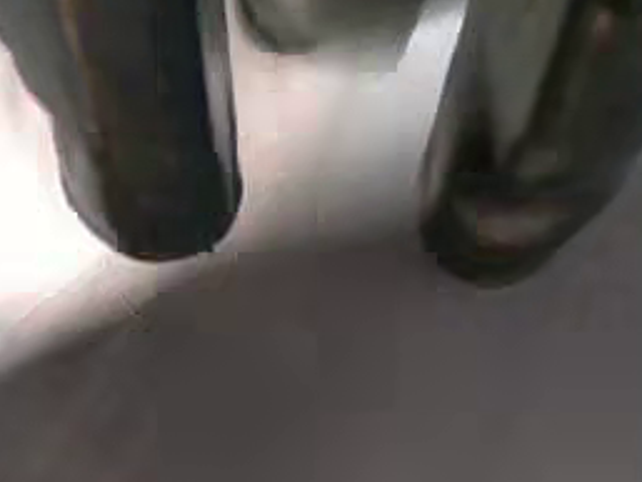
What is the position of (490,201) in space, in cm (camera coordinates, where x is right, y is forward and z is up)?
(1.4, 8.2, 0.3)

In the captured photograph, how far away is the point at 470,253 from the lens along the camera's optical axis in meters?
0.088

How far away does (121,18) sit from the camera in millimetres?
63

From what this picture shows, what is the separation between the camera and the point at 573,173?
7.7 centimetres

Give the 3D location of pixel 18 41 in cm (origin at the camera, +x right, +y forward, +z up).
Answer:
(-2.1, 6.9, 1.4)

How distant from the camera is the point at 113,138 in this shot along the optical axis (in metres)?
0.074

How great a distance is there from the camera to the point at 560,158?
0.076 m

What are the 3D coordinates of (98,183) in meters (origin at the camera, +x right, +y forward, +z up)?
(-0.018, 0.081, 0.005)

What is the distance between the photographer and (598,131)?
7.2 centimetres

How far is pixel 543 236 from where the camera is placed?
0.085 meters

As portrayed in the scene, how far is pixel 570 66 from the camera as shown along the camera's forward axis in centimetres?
6.8

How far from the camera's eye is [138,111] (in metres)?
0.070
